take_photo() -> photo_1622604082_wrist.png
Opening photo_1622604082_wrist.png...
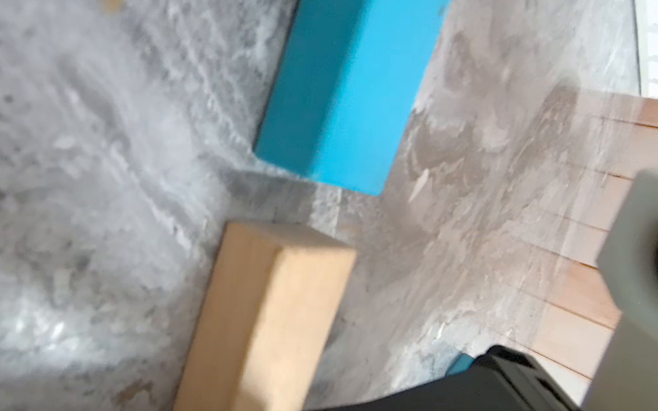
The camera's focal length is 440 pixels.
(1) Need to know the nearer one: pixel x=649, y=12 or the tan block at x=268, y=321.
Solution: the tan block at x=268, y=321
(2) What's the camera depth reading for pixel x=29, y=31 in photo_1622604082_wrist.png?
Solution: 44 millimetres
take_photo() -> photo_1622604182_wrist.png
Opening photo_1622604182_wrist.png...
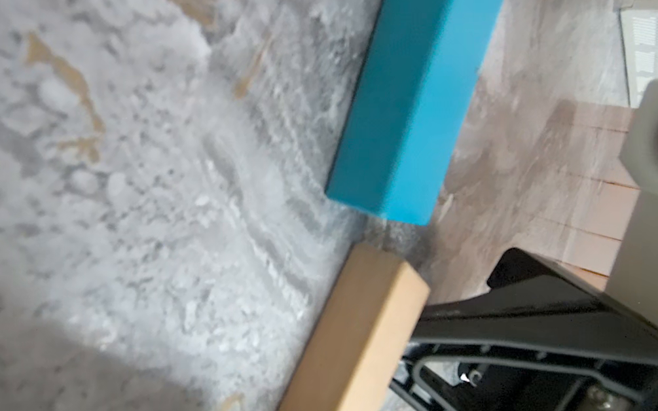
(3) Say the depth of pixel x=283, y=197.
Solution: 92 millimetres
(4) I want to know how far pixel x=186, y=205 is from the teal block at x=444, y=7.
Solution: 64 millimetres
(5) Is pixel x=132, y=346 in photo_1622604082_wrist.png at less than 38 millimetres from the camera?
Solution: no
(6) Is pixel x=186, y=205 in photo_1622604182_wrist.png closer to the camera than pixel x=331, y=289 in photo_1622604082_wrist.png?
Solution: yes
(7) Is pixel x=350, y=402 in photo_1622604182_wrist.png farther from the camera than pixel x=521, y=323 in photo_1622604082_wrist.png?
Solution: no
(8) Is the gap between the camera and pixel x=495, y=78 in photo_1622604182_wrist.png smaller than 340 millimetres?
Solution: yes
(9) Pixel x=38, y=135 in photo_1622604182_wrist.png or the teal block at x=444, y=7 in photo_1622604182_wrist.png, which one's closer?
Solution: pixel x=38, y=135 in photo_1622604182_wrist.png
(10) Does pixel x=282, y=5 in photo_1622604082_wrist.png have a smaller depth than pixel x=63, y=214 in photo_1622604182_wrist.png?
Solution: no
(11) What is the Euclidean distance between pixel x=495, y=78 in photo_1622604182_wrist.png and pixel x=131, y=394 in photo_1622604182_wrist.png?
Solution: 163 millimetres
